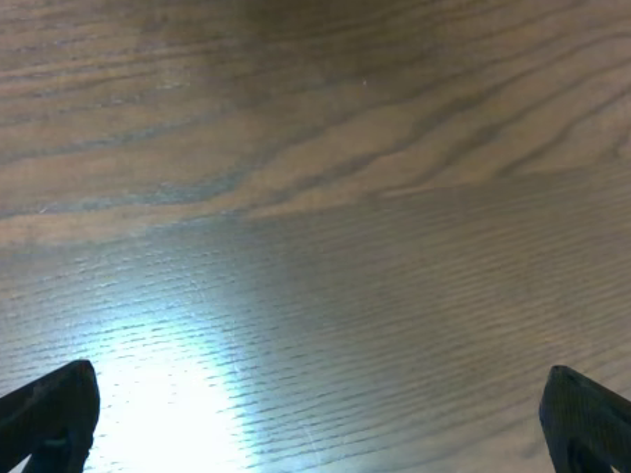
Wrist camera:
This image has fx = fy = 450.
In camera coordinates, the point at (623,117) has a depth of 25.7 cm.
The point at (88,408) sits 9.2 cm from the camera.
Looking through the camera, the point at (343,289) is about 24.8 cm away.
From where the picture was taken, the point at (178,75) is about 22.0 cm away.
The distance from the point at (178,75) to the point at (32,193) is 9.1 cm.
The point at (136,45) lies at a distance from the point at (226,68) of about 4.3 cm.
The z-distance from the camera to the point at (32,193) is 21.8 cm.
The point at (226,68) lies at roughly 22.2 cm from the camera.
